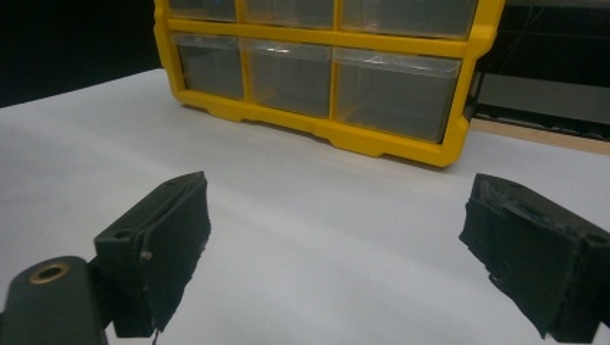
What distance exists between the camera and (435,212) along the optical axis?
0.841 ft

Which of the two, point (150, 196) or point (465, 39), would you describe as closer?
point (150, 196)

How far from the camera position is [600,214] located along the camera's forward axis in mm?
249

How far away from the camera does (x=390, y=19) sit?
27.5cm

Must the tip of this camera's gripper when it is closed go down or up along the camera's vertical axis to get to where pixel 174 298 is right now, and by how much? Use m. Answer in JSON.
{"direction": "down", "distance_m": 0.025}

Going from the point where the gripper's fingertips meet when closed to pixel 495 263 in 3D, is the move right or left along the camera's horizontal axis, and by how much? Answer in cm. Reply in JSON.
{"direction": "right", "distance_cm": 3.8}

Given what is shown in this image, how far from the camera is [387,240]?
0.23 meters

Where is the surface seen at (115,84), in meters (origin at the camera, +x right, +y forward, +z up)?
(-0.348, 0.574, 0.163)

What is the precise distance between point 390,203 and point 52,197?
0.30 metres

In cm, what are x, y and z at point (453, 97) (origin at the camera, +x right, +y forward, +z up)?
(12.9, 26.8, 6.5)

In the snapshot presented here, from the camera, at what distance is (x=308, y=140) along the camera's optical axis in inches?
14.61

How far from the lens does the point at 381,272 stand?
0.21 m

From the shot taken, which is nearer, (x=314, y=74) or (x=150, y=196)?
(x=150, y=196)

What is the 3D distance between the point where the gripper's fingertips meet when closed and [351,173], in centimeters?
19.9

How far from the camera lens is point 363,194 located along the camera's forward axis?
0.28 m

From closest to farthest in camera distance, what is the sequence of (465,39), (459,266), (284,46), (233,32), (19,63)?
1. (459,266)
2. (465,39)
3. (284,46)
4. (233,32)
5. (19,63)

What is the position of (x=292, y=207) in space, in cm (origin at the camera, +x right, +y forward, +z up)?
(-1.0, 26.4, -3.0)

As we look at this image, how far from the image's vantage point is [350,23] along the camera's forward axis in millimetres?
294

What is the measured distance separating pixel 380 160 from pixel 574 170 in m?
0.19

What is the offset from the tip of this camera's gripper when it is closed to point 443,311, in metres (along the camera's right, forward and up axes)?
(0.072, 0.068, -0.074)

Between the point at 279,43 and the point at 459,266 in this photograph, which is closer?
the point at 459,266

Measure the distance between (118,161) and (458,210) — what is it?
1.102 feet

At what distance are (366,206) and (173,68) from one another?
341 mm

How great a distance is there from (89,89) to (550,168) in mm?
676

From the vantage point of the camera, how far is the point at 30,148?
1.175ft

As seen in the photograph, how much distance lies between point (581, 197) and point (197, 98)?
440 mm

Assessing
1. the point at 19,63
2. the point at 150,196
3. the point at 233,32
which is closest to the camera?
the point at 150,196
